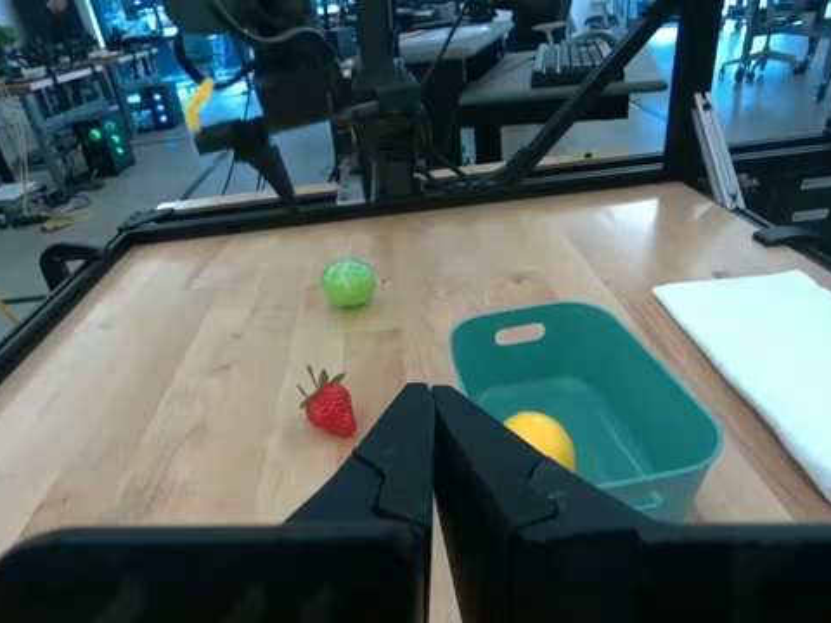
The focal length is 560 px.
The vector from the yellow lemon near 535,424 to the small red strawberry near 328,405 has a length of 14cm.
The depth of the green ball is 50cm.
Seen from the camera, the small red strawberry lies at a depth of 37cm.
